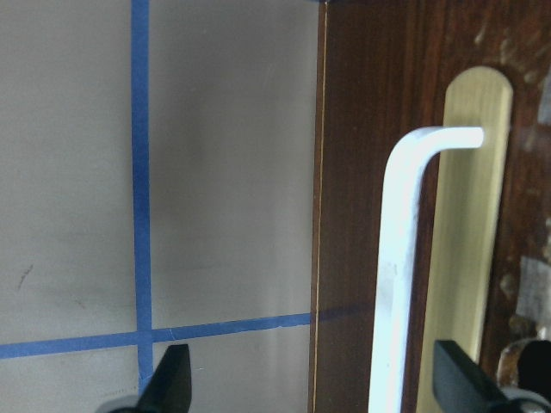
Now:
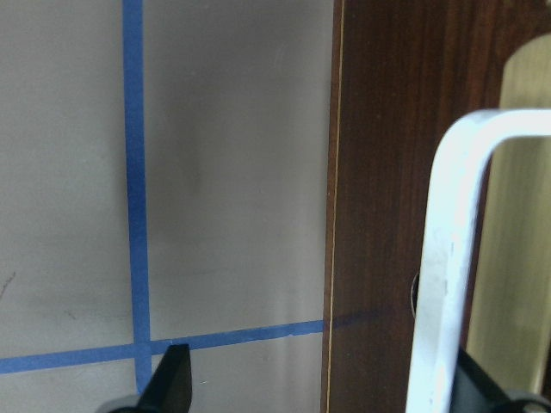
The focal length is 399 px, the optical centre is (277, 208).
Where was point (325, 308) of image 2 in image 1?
[312, 302]
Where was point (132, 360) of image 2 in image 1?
[135, 346]
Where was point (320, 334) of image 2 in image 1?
[308, 326]
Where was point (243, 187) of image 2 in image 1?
[236, 190]
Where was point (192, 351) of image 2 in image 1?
[190, 343]
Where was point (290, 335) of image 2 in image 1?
[280, 327]
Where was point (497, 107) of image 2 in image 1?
[441, 123]
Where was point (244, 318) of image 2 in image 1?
[237, 310]
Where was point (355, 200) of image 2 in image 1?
[337, 203]
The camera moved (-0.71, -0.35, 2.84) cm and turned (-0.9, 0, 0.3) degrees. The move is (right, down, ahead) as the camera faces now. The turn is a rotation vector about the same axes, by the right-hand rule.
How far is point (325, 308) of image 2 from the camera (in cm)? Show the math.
Match in image 1: (312, 302)
Lens distortion: small
Corrected for the turn = (312, 302) rotated by (0.9, 0, -0.3) degrees = (312, 295)
Disparity in x = 312 - 325 = -13 px
Pixels from centre = 312 - 277 = 35 px
Depth = (focal length × move right - pixels from centre × move ahead) / disparity = (399 × (-0.71) - 35 × 2.84) / (-13) = (-283.29 - 99.4) / (-13) = -382.69 / (-13) = 29.4 cm
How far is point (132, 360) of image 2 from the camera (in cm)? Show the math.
Match in image 1: (135, 346)
Lens distortion: small
Corrected for the turn = (135, 346) rotated by (0.9, 0, -0.3) degrees = (136, 340)
Disparity in y = 340 - 360 = -20 px
Pixels from centre = 340 - 208 = 132 px
Depth = (focal length × move down - pixels from centre × move ahead) / disparity = (399 × (-0.35) - 132 × 2.84) / (-20) = (-139.65 - 374.88) / (-20) = -514.53 / (-20) = 25.7 cm
